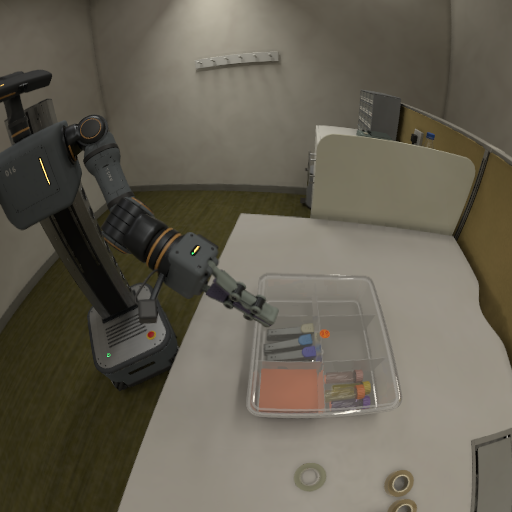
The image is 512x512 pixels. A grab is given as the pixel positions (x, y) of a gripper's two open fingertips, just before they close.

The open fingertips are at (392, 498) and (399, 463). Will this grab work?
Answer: Yes

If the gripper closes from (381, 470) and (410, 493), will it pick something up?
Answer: Yes

